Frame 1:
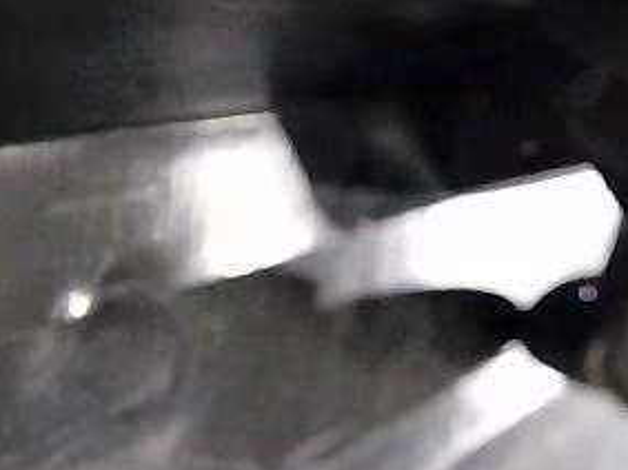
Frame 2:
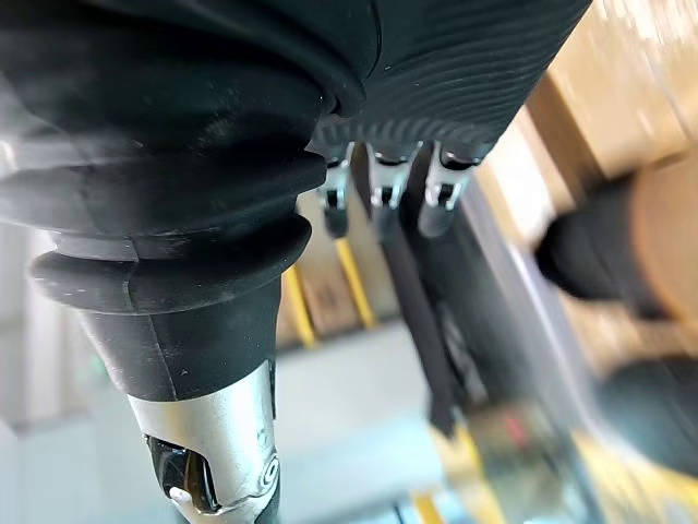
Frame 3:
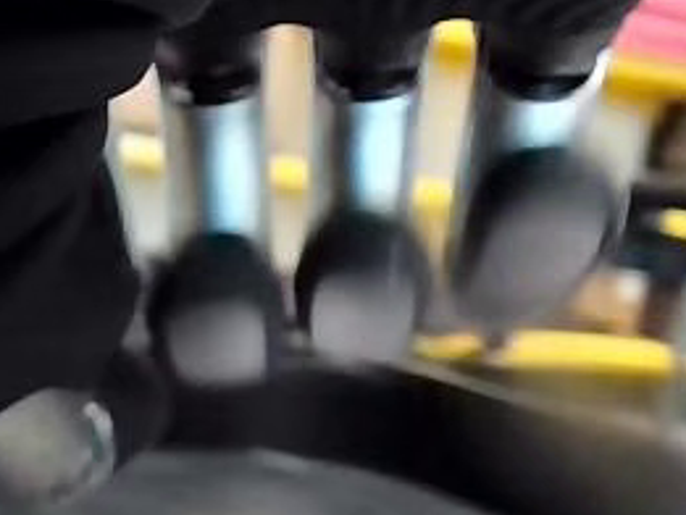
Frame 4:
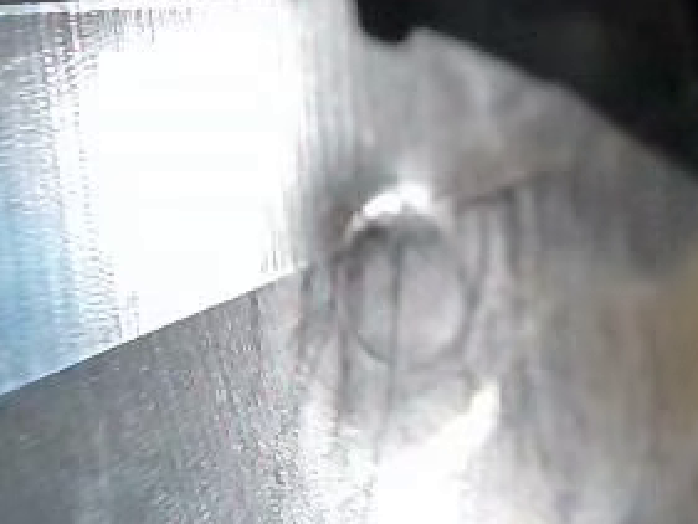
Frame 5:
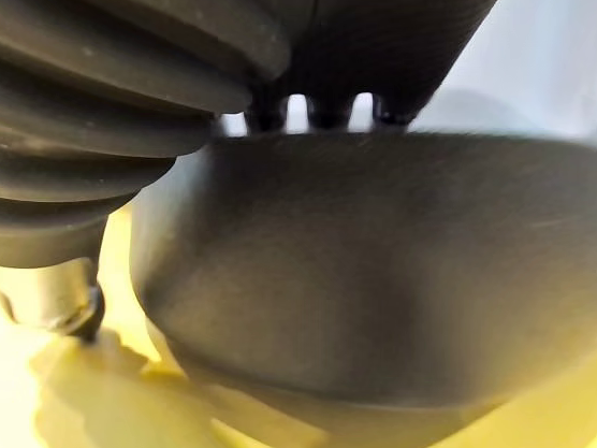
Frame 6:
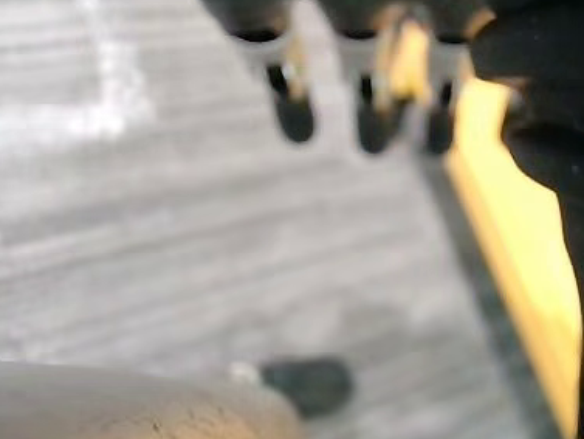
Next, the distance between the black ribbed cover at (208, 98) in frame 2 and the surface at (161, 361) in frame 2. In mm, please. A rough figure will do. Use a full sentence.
The distance of the black ribbed cover at (208, 98) in frame 2 from the surface at (161, 361) in frame 2 is about 47 mm.
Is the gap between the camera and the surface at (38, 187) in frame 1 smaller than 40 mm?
nope
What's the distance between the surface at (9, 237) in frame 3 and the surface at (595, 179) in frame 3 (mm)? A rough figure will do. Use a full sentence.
The straight-line distance between the surface at (9, 237) in frame 3 and the surface at (595, 179) in frame 3 is 74 mm.
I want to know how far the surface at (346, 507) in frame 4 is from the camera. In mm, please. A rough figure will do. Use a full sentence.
From the lens, the surface at (346, 507) in frame 4 is about 77 mm away.
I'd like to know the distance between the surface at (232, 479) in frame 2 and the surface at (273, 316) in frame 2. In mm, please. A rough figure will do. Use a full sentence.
The distance from the surface at (232, 479) in frame 2 to the surface at (273, 316) in frame 2 is 41 mm.
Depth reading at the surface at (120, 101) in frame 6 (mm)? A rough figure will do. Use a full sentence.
Seen from the camera, the surface at (120, 101) in frame 6 lies at a depth of 651 mm.
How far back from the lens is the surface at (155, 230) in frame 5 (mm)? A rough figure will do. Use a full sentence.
The distance from the camera to the surface at (155, 230) in frame 5 is 78 mm.
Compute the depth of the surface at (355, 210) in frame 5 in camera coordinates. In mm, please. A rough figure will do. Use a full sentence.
Seen from the camera, the surface at (355, 210) in frame 5 lies at a depth of 60 mm.
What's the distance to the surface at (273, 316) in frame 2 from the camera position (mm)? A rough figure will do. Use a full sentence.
Measured from the camera, the surface at (273, 316) in frame 2 is 75 mm away.
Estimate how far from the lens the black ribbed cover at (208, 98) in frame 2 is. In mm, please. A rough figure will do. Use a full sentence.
The z-distance from the camera to the black ribbed cover at (208, 98) in frame 2 is 45 mm.
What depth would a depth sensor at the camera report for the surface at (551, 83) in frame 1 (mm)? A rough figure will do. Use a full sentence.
The distance between the lens and the surface at (551, 83) in frame 1 is 87 mm.
